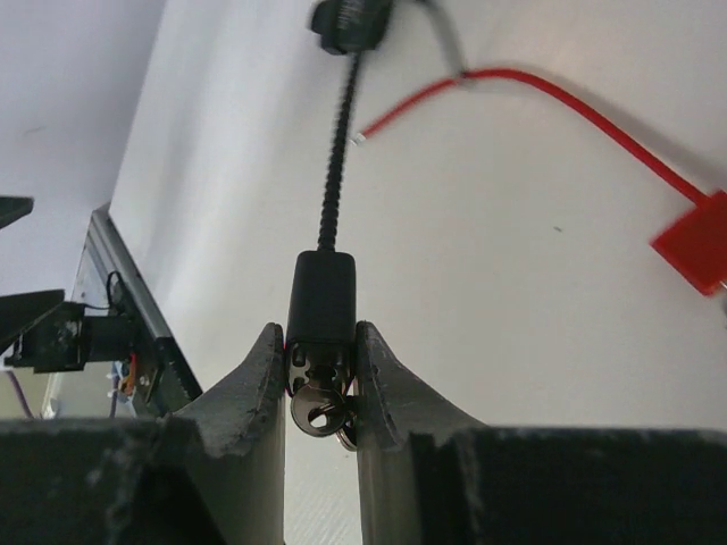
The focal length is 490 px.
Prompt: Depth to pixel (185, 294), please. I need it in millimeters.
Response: about 569 millimeters

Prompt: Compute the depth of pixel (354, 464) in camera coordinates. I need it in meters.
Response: about 0.360 meters

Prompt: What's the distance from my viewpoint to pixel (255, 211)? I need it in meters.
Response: about 0.474 meters

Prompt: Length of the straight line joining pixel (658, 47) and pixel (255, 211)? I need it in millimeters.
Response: about 342 millimeters

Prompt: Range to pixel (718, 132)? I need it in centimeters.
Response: about 22.4 centimeters

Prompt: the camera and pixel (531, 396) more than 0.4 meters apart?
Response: no

